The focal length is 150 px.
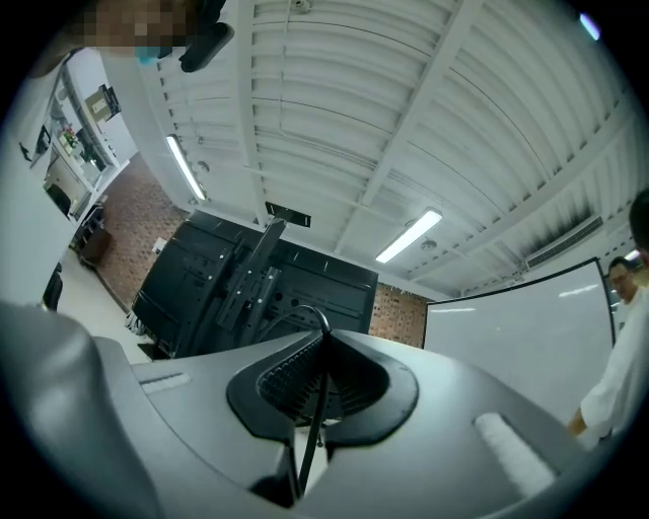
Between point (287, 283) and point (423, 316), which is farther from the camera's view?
point (423, 316)

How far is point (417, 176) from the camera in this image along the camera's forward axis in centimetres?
135.3

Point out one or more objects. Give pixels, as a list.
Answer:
- red-brown brick wall [116, 238]

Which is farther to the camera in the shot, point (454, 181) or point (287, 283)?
point (454, 181)

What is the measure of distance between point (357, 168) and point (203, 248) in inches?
62.01

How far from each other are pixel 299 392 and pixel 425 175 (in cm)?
183.9

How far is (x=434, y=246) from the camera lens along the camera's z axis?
1632 millimetres

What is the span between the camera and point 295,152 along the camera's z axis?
151.3 cm

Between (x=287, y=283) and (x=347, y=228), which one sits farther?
(x=347, y=228)

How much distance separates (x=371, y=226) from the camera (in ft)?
6.83

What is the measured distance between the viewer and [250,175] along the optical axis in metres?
1.72

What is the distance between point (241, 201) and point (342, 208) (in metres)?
1.69

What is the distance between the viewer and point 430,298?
3008mm

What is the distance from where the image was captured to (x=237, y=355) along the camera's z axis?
2.45 inches

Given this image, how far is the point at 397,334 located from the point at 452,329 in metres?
2.11

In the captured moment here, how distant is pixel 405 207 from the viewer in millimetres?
1739

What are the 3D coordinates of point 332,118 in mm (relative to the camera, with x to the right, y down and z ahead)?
(39, -1248, 1104)

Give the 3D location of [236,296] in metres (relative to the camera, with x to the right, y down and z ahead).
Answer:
(-0.336, 0.152, 0.505)
